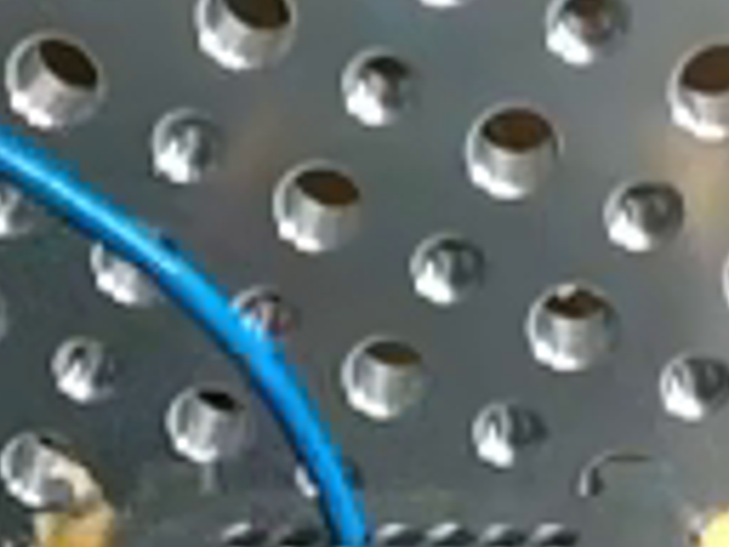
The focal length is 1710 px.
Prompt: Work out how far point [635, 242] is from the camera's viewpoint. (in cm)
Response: about 16.9 centimeters

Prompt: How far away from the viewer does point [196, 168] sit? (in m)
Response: about 0.170 meters

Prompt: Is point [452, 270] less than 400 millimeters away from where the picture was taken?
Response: yes

